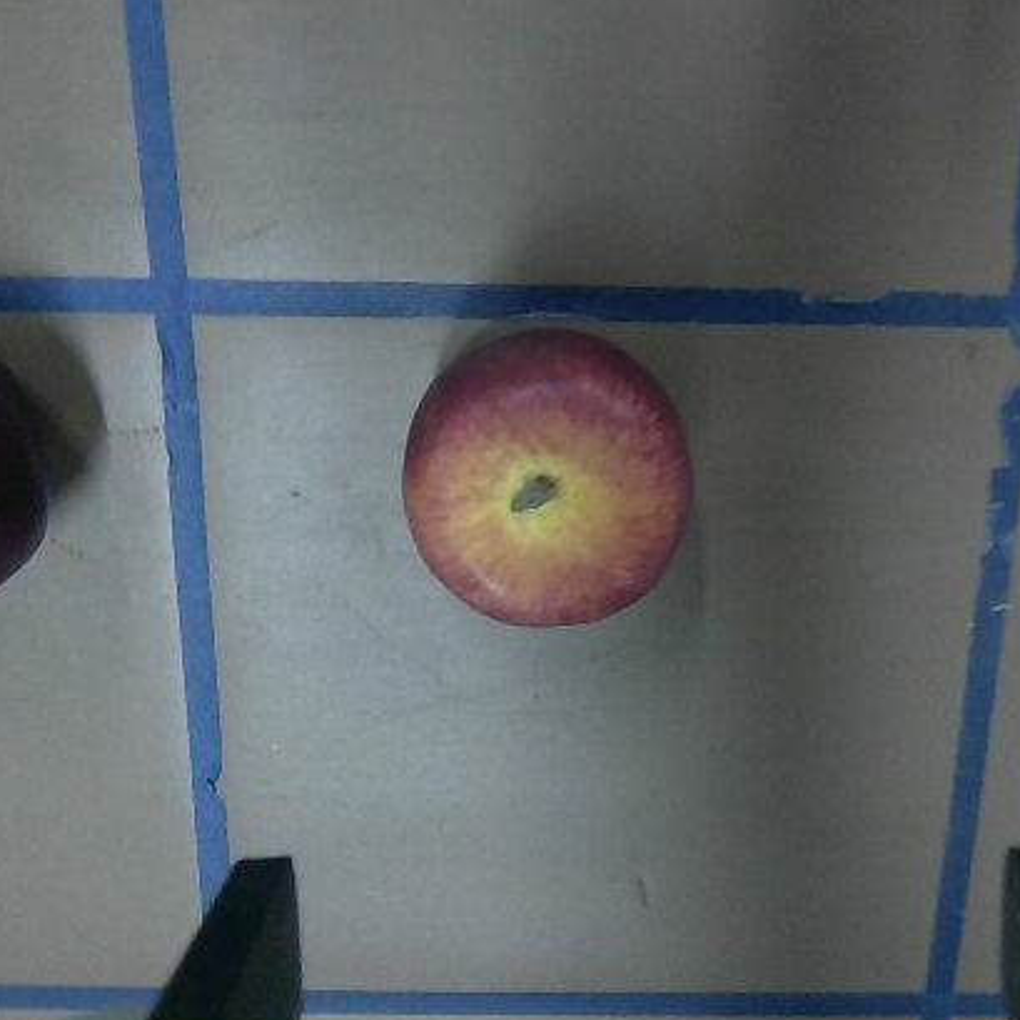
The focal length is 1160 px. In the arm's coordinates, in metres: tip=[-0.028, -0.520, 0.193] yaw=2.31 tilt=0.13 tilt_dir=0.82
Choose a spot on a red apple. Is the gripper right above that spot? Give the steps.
Red apple: at (549, 457)
Going straight down, the gripper lands at: (601, 579)
Offset right in the picture ≈ -0.012 m
Offset up in the picture ≈ 0.030 m
Picture right, in the arm's axes = (cos(yaw), sin(yaw)) = (cos(2.31), sin(2.31)) = (-0.674, 0.739)
Picture up, in the arm's axes = (-sin(yaw), cos(yaw)) = (-0.739, -0.674)
Move = offset right × picture right + offset up × picture up = -0.012 × (-0.674, 0.739) + 0.030 × (-0.739, -0.674) = (-0.014, -0.029) m
Target = tip + move = (-0.028, -0.520) + (-0.014, -0.029) = (-0.042, -0.549) m
Distance to move = √((-0.014)² + (-0.029)²) = 0.032 m
Lined up (within 0.02 m)? 0.032 ≥ 0.02, so no
